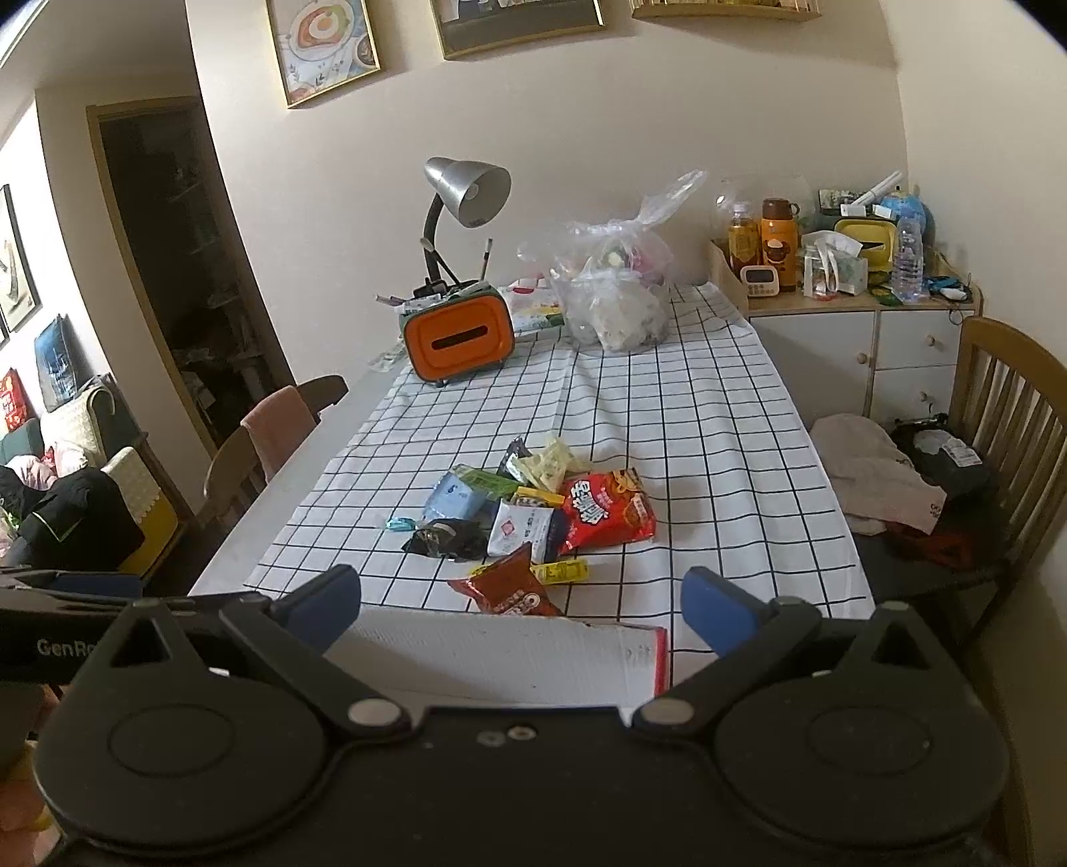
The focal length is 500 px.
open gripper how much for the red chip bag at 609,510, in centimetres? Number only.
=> 8.3
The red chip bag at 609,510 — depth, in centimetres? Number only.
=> 47.5
